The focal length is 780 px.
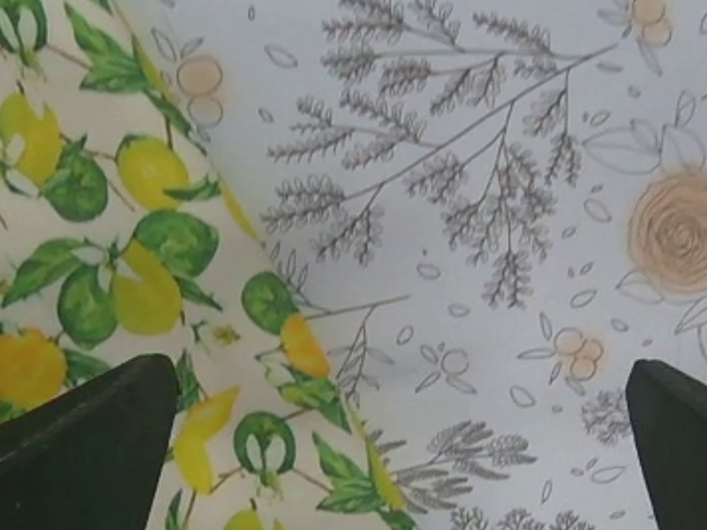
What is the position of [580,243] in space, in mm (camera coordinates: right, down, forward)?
(71, -7, 239)

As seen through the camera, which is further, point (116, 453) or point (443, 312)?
point (443, 312)

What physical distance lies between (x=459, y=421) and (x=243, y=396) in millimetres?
67

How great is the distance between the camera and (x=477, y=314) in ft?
0.779

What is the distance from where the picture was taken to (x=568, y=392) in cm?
24.1

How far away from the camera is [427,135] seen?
9.23 inches

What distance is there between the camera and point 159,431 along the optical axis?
14.6 centimetres

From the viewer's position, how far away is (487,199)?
0.236 metres

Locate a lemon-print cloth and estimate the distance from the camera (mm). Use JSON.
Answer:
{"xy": [8, 197], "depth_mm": 222}

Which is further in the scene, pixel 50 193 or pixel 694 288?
pixel 694 288

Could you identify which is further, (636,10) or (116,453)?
(636,10)

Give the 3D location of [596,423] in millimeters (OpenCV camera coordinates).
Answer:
(77, 50, 242)

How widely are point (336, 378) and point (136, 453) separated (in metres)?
0.106

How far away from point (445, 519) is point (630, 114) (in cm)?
13.9

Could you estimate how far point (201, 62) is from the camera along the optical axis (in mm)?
229

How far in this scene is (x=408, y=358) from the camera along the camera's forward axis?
23.7 cm

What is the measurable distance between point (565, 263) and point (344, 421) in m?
0.084

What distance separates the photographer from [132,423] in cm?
13.1
